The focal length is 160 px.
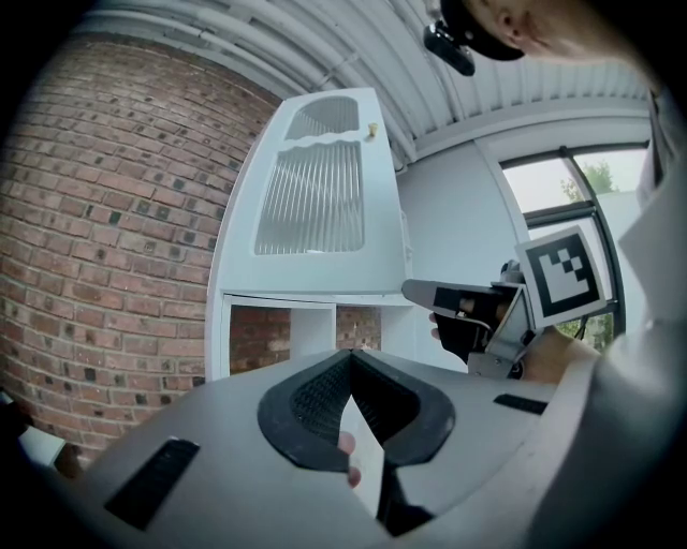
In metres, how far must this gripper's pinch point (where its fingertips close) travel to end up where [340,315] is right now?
0.801

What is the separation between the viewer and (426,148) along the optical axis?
1263mm

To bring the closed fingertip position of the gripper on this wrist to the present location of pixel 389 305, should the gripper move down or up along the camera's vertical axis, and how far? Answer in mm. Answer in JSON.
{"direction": "down", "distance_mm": 95}

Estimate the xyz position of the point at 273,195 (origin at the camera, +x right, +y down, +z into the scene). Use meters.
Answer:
(-0.135, -0.144, 0.266)

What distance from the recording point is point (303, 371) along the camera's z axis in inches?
3.03

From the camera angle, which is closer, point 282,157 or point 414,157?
point 282,157

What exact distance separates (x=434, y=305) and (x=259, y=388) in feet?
0.517

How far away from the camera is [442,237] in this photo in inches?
46.29

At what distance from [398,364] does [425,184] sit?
5.591 feet

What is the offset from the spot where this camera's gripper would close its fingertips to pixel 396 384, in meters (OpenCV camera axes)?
(0.015, -0.001, -0.044)

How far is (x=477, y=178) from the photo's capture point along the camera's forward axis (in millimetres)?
1047

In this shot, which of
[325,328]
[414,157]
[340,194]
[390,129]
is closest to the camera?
[340,194]

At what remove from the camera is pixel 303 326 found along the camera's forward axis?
1.684ft

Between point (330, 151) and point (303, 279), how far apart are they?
9.91 inches

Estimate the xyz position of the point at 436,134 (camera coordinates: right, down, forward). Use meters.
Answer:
(0.901, -1.404, 1.208)

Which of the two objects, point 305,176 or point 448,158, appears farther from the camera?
point 448,158

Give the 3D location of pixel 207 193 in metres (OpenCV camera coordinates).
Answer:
(-0.504, -0.291, 0.446)

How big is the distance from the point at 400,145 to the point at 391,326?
142.1cm

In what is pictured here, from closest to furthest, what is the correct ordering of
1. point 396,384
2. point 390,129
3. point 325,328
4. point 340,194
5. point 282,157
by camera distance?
point 396,384, point 340,194, point 282,157, point 325,328, point 390,129

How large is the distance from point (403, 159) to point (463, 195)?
0.647 metres

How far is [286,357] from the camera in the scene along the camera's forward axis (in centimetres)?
60.7

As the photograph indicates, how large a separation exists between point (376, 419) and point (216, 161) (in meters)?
0.850

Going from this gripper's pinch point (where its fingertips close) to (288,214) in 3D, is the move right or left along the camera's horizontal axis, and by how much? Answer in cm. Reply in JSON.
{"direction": "left", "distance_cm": 10.6}

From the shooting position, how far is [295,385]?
0.210 ft

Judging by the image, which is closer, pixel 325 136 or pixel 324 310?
pixel 325 136

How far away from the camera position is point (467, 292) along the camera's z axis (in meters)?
0.123

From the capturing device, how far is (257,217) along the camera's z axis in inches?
10.18
